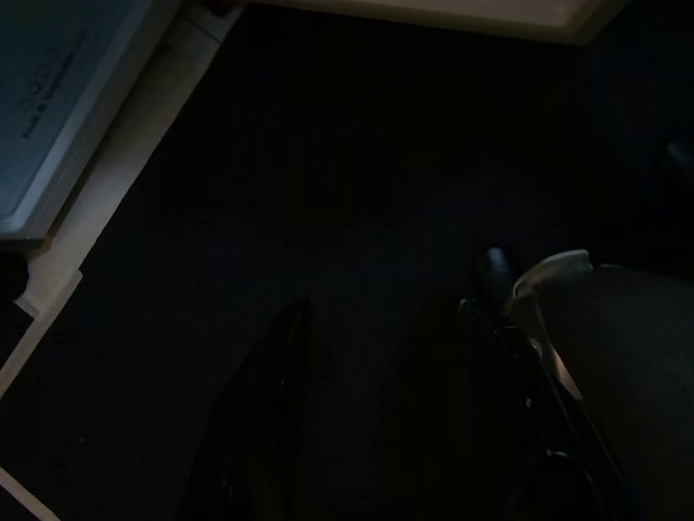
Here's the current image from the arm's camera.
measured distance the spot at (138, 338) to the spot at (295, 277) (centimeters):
27
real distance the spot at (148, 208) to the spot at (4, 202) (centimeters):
18
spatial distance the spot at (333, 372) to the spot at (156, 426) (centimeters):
29
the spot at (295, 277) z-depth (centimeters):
65
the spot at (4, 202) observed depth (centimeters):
61
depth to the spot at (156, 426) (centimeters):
68
